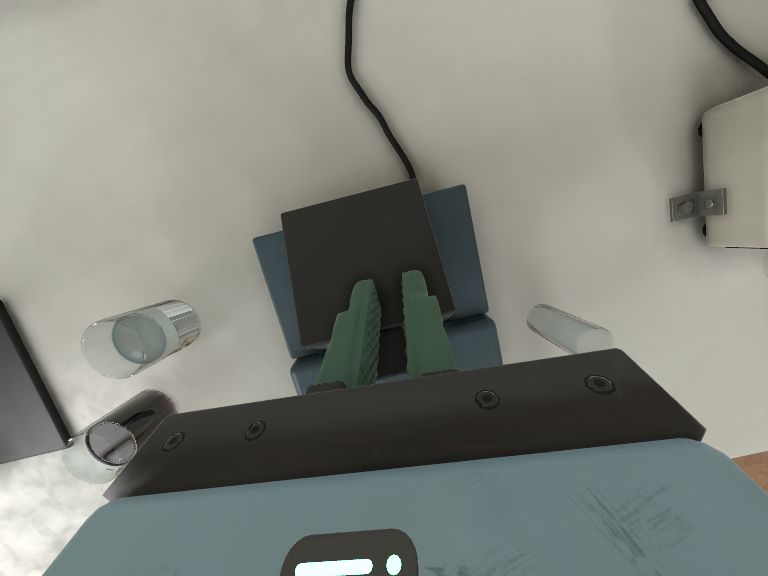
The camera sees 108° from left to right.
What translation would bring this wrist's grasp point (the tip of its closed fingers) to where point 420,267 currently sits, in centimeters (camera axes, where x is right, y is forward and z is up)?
(1.7, 0.9, 1.4)

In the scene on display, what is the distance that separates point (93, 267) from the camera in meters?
0.292

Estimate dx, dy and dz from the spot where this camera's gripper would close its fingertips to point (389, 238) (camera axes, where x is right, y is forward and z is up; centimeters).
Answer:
(-0.1, 1.5, 3.1)

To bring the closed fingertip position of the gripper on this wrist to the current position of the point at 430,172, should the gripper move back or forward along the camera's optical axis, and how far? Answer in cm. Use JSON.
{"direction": "forward", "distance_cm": 12.5}

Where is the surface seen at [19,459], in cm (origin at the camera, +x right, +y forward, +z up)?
(-42.0, 32.3, -19.8)

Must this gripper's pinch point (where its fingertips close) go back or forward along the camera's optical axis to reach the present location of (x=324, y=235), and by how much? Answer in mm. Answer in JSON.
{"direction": "forward", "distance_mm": 19}

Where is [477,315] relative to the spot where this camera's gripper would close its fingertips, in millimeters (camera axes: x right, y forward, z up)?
(77, 91, -22)

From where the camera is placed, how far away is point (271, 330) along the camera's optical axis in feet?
1.002

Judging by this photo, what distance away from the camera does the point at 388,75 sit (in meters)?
0.262

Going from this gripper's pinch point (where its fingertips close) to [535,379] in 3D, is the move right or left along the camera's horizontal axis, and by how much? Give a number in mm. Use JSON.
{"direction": "right", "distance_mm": 27}

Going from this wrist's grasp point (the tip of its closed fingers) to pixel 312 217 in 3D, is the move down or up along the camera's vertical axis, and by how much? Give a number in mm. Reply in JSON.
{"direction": "up", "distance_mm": 46}

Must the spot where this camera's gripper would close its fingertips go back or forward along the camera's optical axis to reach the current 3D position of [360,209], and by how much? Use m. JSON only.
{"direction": "forward", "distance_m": 0.020}

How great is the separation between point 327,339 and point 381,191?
9.5cm

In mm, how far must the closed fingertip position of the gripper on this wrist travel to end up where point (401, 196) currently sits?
62

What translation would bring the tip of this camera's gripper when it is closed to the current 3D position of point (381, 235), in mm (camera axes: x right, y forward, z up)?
(-5, 15, 33)

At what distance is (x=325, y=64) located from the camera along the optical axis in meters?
0.260

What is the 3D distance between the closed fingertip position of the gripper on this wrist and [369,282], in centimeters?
1.4

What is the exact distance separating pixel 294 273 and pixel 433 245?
0.276 ft

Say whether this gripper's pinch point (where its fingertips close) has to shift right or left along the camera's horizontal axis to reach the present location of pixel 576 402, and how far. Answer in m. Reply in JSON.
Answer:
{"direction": "right", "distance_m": 0.031}

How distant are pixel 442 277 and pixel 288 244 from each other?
3.74 inches
